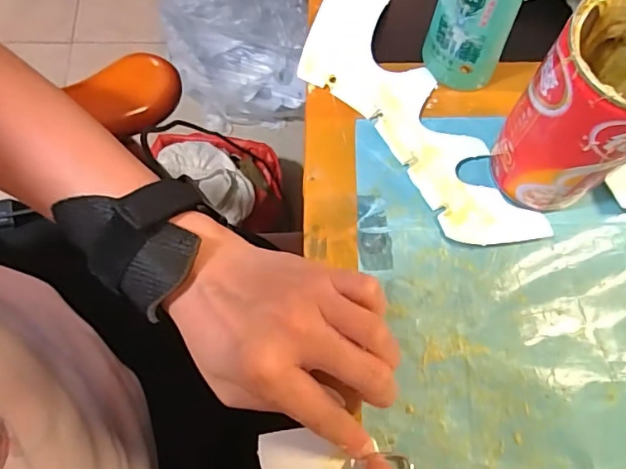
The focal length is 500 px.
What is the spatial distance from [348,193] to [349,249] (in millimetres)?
36

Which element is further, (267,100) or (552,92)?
(267,100)

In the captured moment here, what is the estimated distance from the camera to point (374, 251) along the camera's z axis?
0.992ft

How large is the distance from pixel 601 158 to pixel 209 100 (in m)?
1.029

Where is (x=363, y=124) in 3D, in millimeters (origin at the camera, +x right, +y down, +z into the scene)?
(33, -71, 326)

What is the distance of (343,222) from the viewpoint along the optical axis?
1.006 feet

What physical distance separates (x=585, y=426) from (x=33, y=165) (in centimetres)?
32.4

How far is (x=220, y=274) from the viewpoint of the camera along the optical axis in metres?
0.268

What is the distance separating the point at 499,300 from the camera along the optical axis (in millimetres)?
287

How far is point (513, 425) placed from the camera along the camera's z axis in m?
0.266

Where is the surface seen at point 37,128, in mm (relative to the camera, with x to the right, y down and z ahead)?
(-142, -55, 275)

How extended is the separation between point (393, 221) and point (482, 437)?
0.439ft

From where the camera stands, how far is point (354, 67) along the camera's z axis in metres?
0.330

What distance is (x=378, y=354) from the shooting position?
9.17 inches

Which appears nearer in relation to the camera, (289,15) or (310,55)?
(310,55)

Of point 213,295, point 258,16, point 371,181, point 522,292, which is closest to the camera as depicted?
point 213,295

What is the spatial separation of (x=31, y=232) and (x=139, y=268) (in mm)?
292

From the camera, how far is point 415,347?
282mm

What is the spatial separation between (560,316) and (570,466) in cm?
8.1

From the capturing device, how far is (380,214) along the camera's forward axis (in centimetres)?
30.7

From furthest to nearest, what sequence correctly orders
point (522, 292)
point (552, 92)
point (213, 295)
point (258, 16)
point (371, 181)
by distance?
1. point (258, 16)
2. point (371, 181)
3. point (522, 292)
4. point (213, 295)
5. point (552, 92)

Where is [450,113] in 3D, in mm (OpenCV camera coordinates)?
(91, -79, 324)

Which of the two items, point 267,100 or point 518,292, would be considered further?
point 267,100
